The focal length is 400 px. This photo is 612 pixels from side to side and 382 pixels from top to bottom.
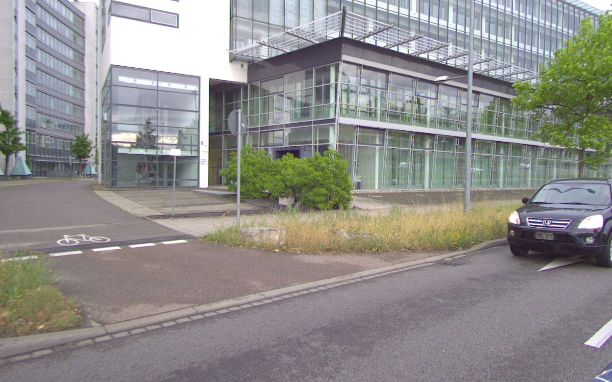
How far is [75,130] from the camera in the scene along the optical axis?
3033 inches

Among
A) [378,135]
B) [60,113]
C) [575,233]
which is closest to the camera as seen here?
[575,233]

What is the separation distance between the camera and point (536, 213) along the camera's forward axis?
8.06 m

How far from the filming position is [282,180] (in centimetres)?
1944

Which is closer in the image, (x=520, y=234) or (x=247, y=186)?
(x=520, y=234)

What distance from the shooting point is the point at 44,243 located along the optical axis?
781 centimetres

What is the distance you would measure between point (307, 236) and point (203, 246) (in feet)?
7.21

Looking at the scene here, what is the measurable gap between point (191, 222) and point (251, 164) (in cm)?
823

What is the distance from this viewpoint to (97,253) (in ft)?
23.2

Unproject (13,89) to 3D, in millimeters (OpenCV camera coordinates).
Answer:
(-40306, -13415, 52755)

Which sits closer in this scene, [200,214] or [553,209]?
[553,209]

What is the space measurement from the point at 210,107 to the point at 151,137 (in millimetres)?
6920

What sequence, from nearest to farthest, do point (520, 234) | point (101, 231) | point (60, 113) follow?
1. point (520, 234)
2. point (101, 231)
3. point (60, 113)

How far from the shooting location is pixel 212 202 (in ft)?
54.8

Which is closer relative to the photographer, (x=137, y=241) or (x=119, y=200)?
(x=137, y=241)

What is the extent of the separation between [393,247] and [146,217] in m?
7.54

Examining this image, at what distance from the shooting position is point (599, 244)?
7.33 meters

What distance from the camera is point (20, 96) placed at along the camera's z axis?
181 ft

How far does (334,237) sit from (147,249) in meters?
3.86

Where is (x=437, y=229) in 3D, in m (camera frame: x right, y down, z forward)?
(3.17, 0.90, 9.77)

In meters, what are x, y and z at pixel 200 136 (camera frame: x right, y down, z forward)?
(-7.45, -3.66, 27.38)

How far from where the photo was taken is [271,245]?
327 inches

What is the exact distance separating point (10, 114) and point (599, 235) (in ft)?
213
